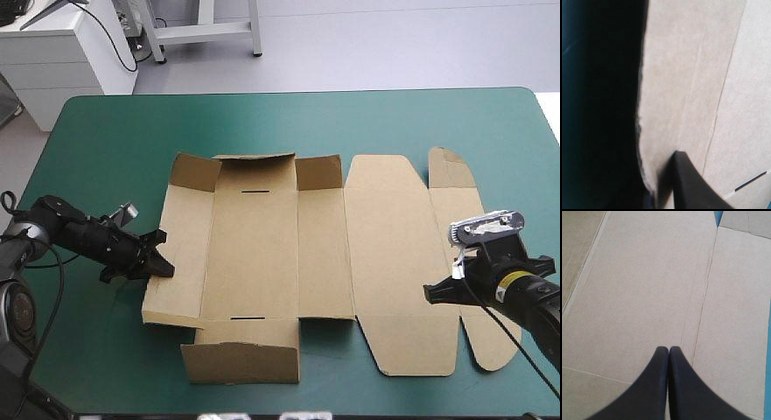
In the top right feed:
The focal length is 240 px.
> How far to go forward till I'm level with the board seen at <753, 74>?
Something like 0.053 metres.
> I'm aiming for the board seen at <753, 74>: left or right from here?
right
